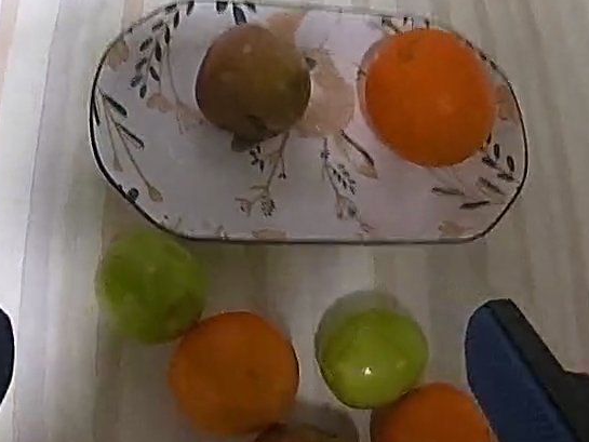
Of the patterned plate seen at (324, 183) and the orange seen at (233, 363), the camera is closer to the orange.
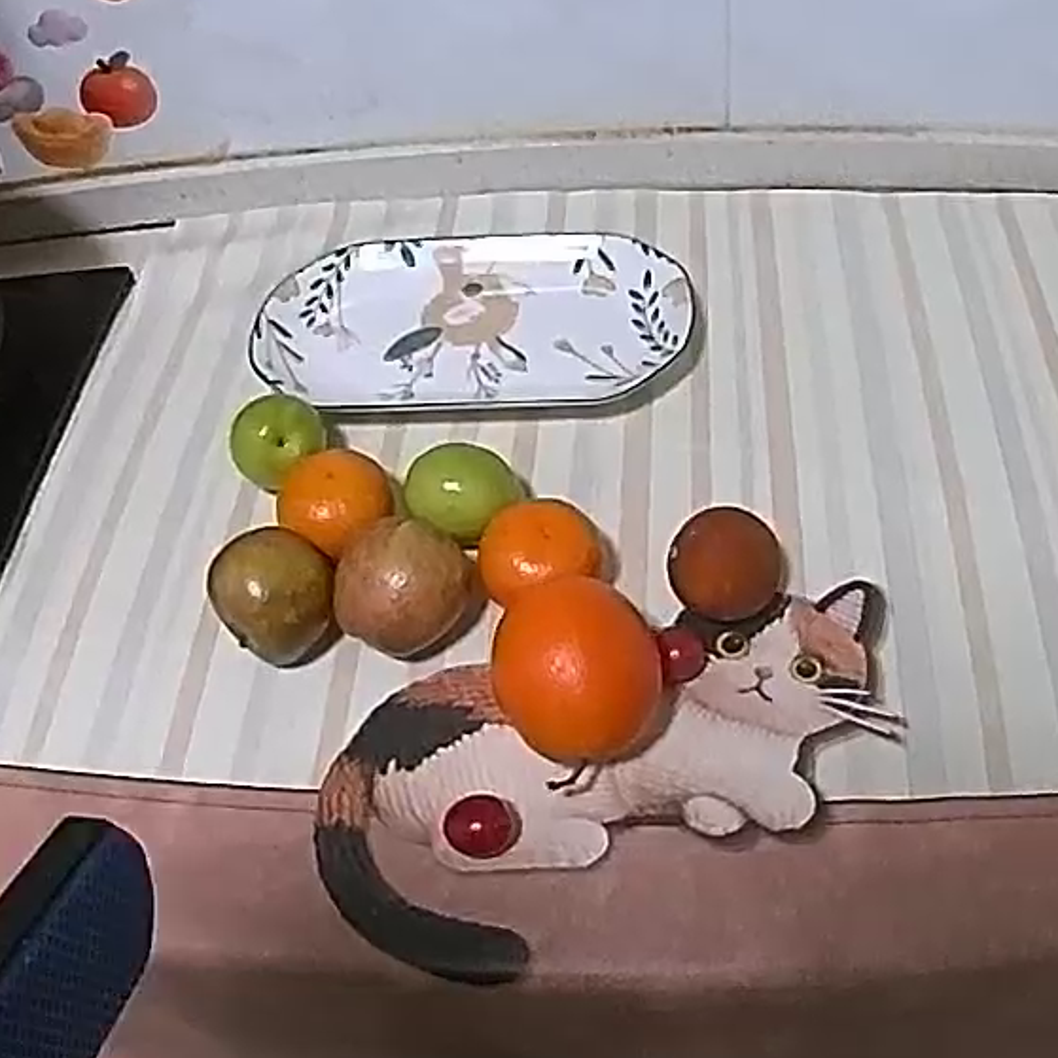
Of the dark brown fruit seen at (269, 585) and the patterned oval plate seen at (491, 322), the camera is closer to the dark brown fruit.
